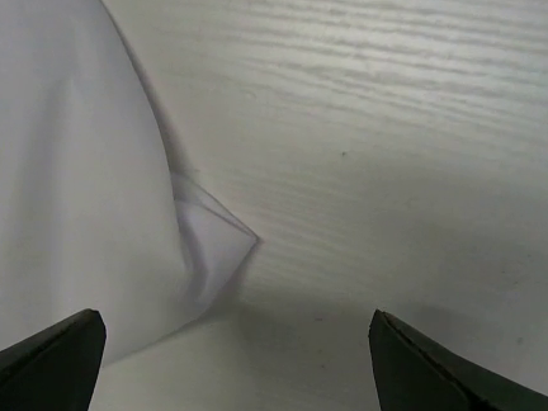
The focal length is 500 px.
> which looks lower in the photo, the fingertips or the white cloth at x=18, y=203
the fingertips
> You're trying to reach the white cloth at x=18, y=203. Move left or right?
left
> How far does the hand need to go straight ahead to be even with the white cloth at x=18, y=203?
~9.2 cm
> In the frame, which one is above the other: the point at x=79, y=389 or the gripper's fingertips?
the gripper's fingertips
